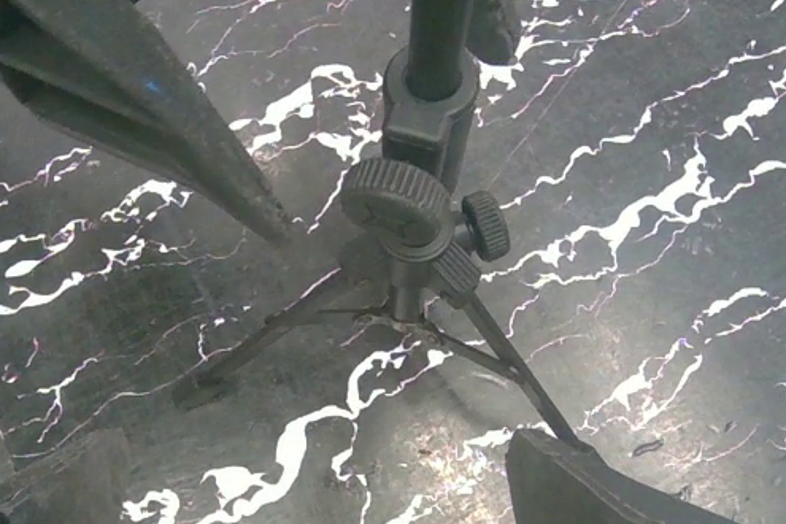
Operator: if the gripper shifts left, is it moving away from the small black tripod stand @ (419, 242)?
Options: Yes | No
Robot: Yes
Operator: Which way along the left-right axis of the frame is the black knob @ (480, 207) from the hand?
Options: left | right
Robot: right
